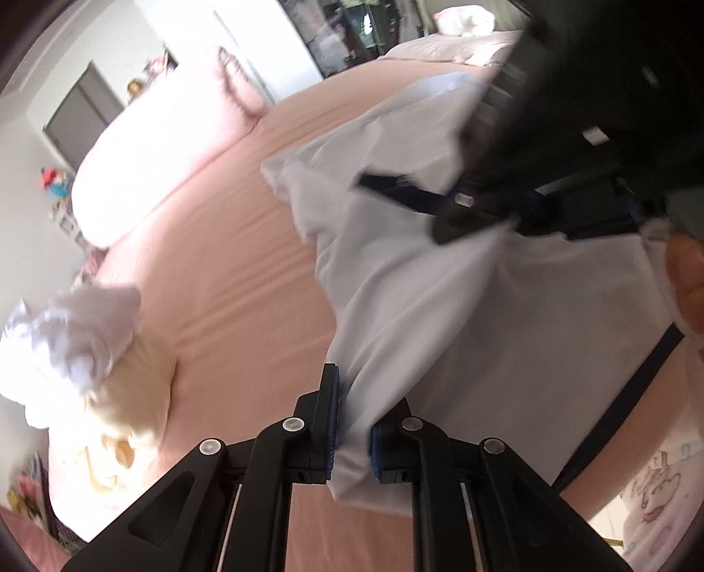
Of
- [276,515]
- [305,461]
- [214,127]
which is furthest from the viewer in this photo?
[214,127]

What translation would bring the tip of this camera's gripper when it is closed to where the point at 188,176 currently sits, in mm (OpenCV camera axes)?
(-395, -338, 413)

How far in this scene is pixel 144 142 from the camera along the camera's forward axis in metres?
0.709

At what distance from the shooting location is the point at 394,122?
252mm

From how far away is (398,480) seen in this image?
0.210 ft

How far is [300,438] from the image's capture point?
0.227 ft

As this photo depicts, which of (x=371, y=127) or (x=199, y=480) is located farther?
(x=371, y=127)

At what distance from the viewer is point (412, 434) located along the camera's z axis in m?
0.068

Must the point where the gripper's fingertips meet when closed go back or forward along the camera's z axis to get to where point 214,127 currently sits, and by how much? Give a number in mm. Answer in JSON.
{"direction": "forward", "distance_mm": 659}

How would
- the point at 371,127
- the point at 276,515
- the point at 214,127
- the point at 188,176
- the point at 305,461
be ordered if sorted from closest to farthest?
the point at 276,515
the point at 305,461
the point at 371,127
the point at 188,176
the point at 214,127

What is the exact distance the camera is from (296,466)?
0.063 m

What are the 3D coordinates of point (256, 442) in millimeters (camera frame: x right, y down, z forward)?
(-25, 40, 65)

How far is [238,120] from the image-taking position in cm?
77.2

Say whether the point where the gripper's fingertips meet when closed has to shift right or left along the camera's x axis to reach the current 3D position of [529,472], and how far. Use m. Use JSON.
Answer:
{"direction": "right", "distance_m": 0.048}

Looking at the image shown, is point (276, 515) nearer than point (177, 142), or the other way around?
point (276, 515)

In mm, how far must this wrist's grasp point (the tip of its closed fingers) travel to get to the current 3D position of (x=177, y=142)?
1171

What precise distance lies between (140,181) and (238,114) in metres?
0.460

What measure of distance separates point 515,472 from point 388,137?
0.925 ft

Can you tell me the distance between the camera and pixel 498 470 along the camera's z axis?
0.171 ft

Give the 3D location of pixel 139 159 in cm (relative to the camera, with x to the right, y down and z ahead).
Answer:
(-80.9, -54.4, 72.2)

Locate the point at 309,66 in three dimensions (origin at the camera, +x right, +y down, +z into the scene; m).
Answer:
(-0.313, -1.879, 1.593)

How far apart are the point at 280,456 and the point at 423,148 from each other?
0.248 meters

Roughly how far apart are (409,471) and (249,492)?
0.138 feet

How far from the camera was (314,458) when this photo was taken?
6.5cm

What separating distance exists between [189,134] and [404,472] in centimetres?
120.4

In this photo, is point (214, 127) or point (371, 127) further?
point (214, 127)

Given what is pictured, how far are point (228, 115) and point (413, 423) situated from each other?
42.53 inches
